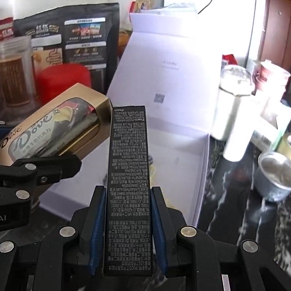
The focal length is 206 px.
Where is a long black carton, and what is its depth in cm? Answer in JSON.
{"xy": [129, 177], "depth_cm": 11.8}
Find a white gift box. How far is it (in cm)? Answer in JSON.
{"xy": [176, 150], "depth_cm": 40.1}
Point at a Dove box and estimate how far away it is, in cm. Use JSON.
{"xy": [52, 130], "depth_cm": 13.8}
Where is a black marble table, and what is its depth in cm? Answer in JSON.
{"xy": [289, 230], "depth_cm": 23.8}
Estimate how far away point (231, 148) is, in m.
0.376
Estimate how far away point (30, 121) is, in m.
0.151
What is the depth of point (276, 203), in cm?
28.9
